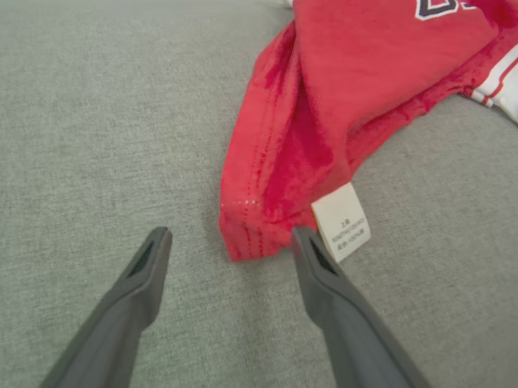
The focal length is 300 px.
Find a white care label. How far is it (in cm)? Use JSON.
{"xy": [341, 221], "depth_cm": 14.0}
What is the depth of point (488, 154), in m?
0.198
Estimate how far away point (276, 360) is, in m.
0.115
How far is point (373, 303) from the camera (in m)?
0.131
